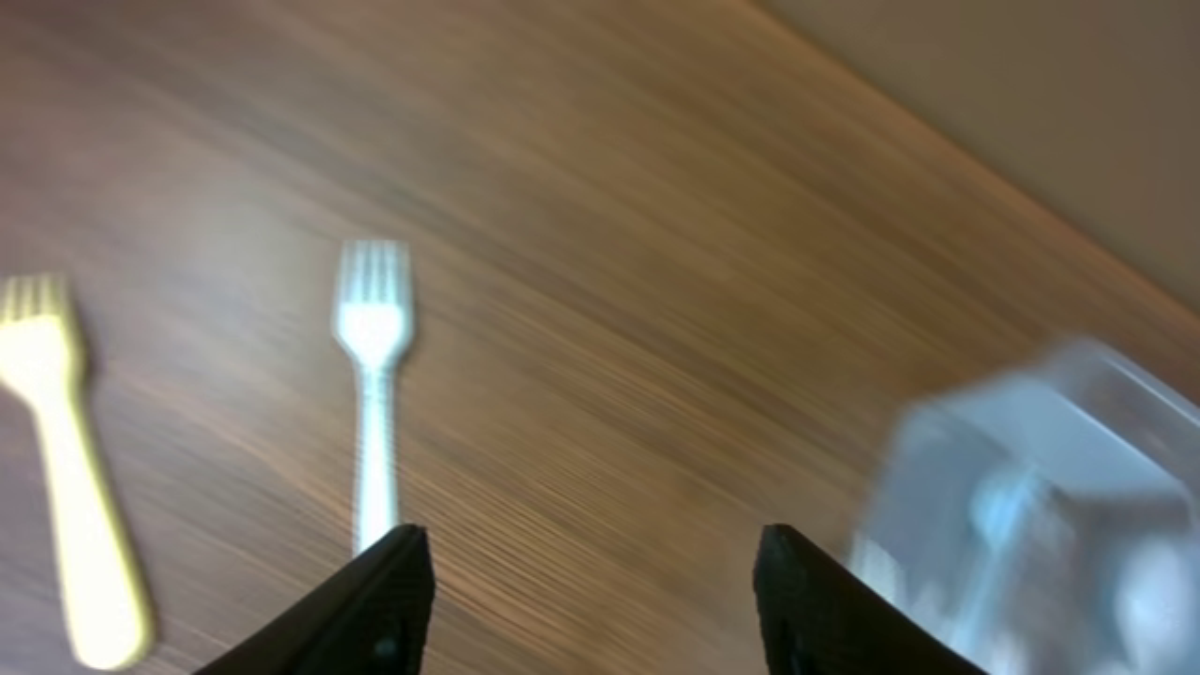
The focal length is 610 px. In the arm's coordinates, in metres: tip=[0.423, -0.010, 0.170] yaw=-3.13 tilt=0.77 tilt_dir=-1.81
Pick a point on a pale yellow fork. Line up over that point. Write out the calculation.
Pale yellow fork: at (105, 608)
Where the gripper would land: (500, 527)
Gap right in the picture ≈ -0.141 m
Gap up in the picture ≈ -0.029 m
Picture right, in the arm's axes = (cos(yaw), sin(yaw)) = (cos(-3.13), sin(-3.13)) = (-1.000, -0.012)
Picture up, in the arm's axes = (-sin(yaw), cos(yaw)) = (0.012, -1.000)
Move = gap right × picture right + gap up × picture up = -0.141 × (-1.000, -0.012) + (-0.029) × (0.012, -1.000) = (0.141, 0.031) m
New position = tip + move = (0.423, -0.010) + (0.141, 0.031) = (0.564, 0.021) m
Length of the move = √(0.141² + 0.031²) = 0.144 m
Lined up to begin with (within 0.02 m)? 0.144 ≥ 0.02, so no
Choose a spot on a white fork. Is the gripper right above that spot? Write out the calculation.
White fork: at (372, 308)
Where the gripper would land: (500, 527)
Gap right in the picture ≈ -0.062 m
Gap up in the picture ≈ 0.092 m
Picture right, in the arm's axes = (cos(yaw), sin(yaw)) = (cos(-3.13), sin(-3.13)) = (-1.000, -0.012)
Picture up, in the arm's axes = (-sin(yaw), cos(yaw)) = (0.012, -1.000)
Move = gap right × picture right + gap up × picture up = -0.062 × (-1.000, -0.012) + 0.092 × (0.012, -1.000) = (0.063, -0.091) m
New position = tip + move = (0.423, -0.010) + (0.063, -0.091) = (0.486, -0.101) m
Length of the move = √(0.063² + (-0.091)²) = 0.111 m
Lined up (within 0.02 m)? 0.111 ≥ 0.02, so no
